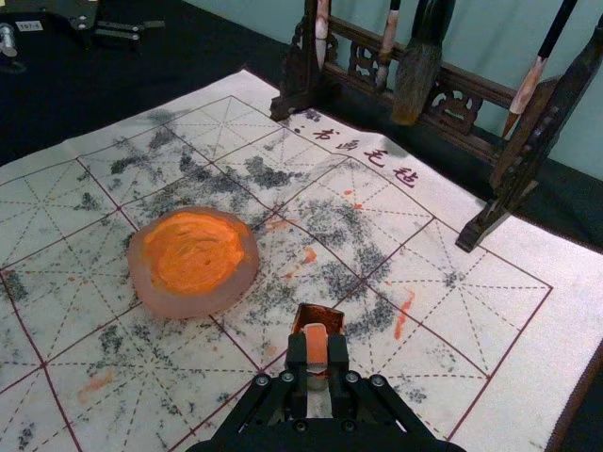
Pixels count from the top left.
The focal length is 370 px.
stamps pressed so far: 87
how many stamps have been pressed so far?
87 stamps
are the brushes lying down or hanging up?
they're hanging up on the wooden rack.
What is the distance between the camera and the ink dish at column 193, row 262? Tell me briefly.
Approximately 10.7 inches.
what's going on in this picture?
a black gripper is holding a small block with an orange end over a stained white mat with a red grid, with a round dish of orange stuff and a wooden rack of hanging brushes nearby.
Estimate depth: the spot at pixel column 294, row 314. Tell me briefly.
Close to 10.0 inches.
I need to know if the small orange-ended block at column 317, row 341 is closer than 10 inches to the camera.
yes
